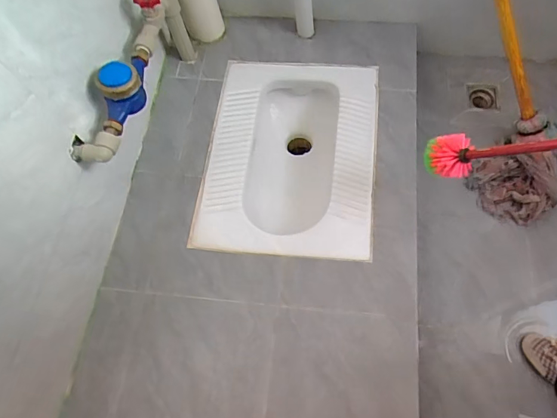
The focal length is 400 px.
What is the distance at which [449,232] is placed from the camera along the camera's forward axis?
1056 millimetres

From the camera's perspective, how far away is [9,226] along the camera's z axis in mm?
678

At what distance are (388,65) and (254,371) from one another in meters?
0.950

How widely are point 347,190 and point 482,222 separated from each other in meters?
0.393

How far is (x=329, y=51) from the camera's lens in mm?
1184

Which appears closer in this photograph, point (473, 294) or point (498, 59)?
point (473, 294)

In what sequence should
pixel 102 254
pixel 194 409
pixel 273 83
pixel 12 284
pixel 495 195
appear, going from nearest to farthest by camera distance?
pixel 12 284
pixel 194 409
pixel 102 254
pixel 495 195
pixel 273 83

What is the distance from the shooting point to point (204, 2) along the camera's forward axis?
1139 millimetres

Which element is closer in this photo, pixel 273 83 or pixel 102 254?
pixel 102 254

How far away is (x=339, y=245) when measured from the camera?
3.034 ft

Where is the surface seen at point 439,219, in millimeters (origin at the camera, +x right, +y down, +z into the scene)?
(444, 29, 1070)

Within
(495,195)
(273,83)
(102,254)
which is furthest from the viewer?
(273,83)

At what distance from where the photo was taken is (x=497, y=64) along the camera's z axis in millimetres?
1241

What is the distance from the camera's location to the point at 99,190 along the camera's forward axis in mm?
922

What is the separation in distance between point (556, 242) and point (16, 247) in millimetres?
1202

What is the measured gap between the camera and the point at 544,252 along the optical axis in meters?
1.000

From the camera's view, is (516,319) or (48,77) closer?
(48,77)

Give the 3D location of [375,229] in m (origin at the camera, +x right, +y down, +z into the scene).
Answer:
(0.232, 0.049, 0.937)

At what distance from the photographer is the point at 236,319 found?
883mm

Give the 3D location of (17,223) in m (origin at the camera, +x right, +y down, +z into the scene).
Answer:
(-0.433, 0.023, 0.691)

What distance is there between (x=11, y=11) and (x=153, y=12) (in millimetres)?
356

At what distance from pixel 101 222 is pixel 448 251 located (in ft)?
2.838
